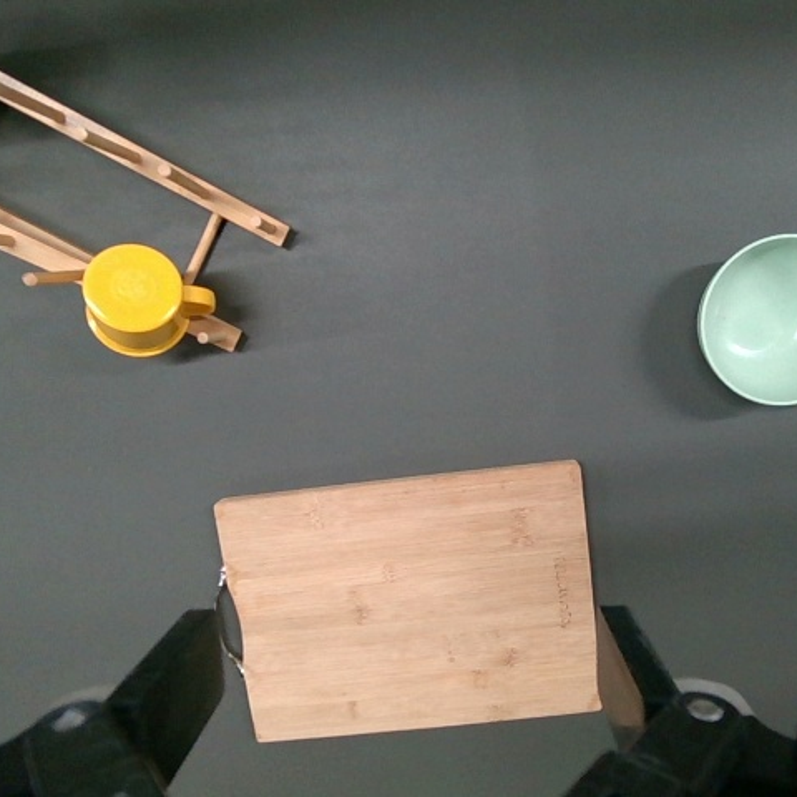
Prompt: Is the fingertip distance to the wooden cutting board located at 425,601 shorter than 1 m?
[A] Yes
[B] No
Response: [A] Yes

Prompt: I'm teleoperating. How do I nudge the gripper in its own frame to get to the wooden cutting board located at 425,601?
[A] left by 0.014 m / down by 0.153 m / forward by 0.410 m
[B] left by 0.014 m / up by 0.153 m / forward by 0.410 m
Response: [A] left by 0.014 m / down by 0.153 m / forward by 0.410 m

